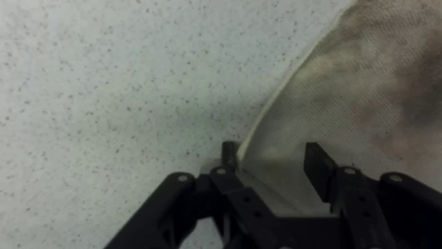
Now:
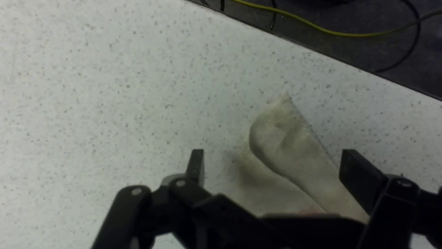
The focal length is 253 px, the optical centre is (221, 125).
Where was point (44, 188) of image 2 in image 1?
[191, 90]
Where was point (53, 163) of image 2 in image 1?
[195, 41]
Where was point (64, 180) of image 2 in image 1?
[217, 63]
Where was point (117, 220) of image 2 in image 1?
on the gripper
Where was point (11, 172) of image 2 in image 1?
[142, 85]
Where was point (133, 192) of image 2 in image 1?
on the gripper
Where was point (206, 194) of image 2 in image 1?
on the gripper
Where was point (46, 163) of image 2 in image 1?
[186, 46]
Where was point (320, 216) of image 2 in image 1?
on the gripper
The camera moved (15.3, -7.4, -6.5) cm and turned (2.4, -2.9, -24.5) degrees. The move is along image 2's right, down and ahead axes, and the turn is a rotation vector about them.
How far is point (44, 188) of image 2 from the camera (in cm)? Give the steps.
Match in image 1: (191, 90)
Lens distortion: small
Without the rotation = (191, 90) rotated by (-2.4, 2.9, 24.5) degrees = (218, 94)
Parallax in x = 218 - 44 = 174 px
Pixels from centre = 218 - 221 = -3 px
Depth = (focal length × move right - pixels from centre × move ahead) / parallax = (253 × 15.3 - (-3) × (-6.5)) / 174 = (3870.9 - 19.5) / 174 = 3851.4 / 174 = 22.1 cm
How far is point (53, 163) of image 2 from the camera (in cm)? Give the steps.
Match in image 1: (195, 41)
Lens distortion: small
Without the rotation = (195, 41) rotated by (-2.4, 2.9, 24.5) degrees = (242, 52)
Parallax in x = 242 - 53 = 189 px
Pixels from centre = 242 - 221 = 21 px
Depth = (focal length × move right - pixels from centre × move ahead) / parallax = (253 × 15.3 - 21 × (-6.5)) / 189 = (3870.9 - (-136.5)) / 189 = 4007.4 / 189 = 21.2 cm
